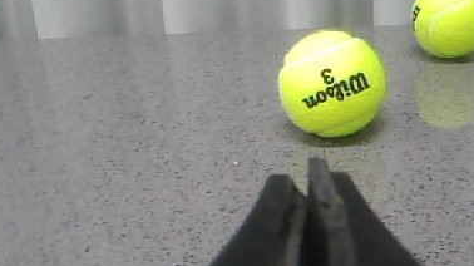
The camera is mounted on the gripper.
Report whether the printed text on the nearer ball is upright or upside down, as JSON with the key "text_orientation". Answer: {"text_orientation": "upside down"}
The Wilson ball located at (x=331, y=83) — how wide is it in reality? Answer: approx. 66 mm
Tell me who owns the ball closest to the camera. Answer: I can't tell from the photo who owns that ball.
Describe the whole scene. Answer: Two bright yellow-green tennis balls rest on a speckled grey surface, one of them partly cut off at the upper right. The nearer one has black printing on it that appears upside down. A dark, blurry gripper pokes in from the bottom edge, and a pale strip runs along the top of the view.
